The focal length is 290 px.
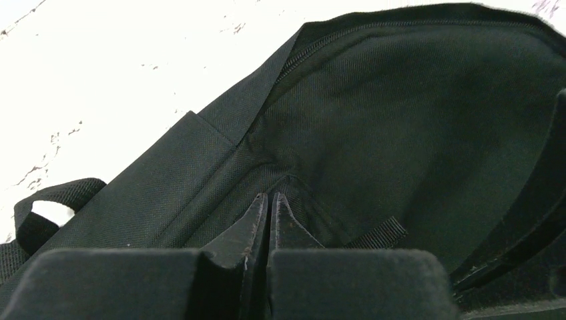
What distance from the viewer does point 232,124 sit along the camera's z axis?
0.565 ft

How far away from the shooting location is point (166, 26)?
0.241m

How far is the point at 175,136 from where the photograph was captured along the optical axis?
0.577 feet

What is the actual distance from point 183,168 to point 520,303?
162mm

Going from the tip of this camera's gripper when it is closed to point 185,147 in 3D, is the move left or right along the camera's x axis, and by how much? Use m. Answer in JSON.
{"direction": "left", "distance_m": 0.053}

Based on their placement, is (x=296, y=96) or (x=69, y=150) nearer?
(x=296, y=96)

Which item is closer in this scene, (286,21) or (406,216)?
(406,216)

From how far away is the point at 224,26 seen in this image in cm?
24.6

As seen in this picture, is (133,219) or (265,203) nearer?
(265,203)

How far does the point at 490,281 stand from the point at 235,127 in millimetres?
140

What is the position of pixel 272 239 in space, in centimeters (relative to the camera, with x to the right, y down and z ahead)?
(-0.4, 2.3, 8.7)

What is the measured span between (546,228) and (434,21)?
5.21 inches

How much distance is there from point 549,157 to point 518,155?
0.366 feet

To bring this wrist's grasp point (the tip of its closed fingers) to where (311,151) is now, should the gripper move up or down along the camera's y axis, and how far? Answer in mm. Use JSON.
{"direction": "up", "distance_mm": 27}

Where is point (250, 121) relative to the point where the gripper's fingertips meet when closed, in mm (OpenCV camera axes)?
(-14, -43, 22)

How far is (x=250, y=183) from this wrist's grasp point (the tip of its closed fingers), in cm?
3.1

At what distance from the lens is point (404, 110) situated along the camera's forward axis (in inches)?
7.49

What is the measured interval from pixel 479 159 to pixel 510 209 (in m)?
0.095

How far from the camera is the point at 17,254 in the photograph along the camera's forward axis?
0.180 m

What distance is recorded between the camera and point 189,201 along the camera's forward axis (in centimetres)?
16.5

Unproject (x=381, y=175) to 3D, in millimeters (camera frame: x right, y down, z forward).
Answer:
(65, 8, 196)

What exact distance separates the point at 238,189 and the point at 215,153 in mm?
25

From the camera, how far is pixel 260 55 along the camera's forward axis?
0.246 metres

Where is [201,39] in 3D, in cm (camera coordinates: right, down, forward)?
(-7.1, -10.5, 24.3)

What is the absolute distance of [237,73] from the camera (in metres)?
0.242

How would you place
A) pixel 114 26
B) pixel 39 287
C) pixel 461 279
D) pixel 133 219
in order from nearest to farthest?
pixel 39 287
pixel 461 279
pixel 133 219
pixel 114 26

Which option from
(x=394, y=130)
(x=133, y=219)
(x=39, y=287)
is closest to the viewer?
(x=39, y=287)
